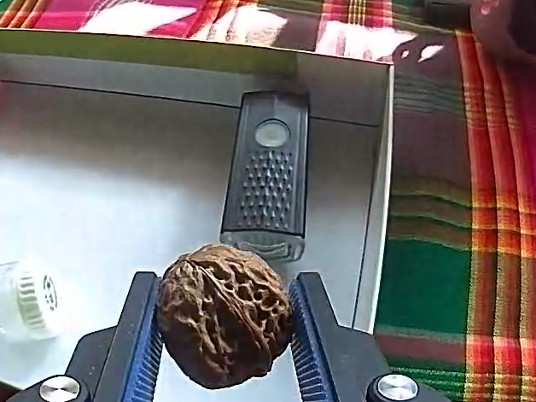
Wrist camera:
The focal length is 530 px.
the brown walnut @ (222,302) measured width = 1.1 inches.
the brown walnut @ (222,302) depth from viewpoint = 4.0 inches.
